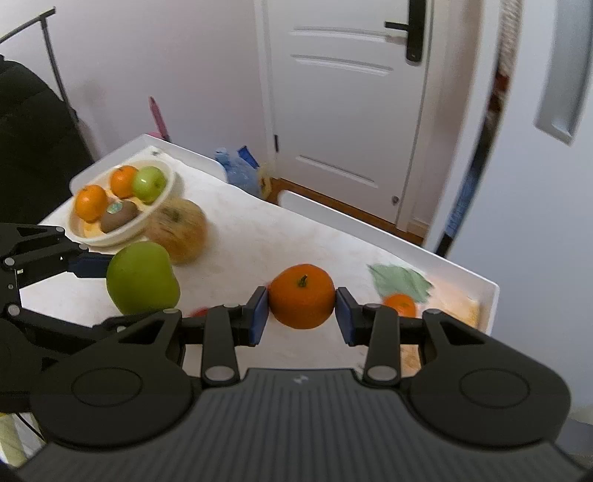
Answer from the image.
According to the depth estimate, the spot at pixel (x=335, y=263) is 29.4 centimetres from the camera.
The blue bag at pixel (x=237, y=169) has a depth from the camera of 107.5 centimetres.
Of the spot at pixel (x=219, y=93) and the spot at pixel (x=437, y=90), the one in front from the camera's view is the spot at pixel (x=437, y=90).
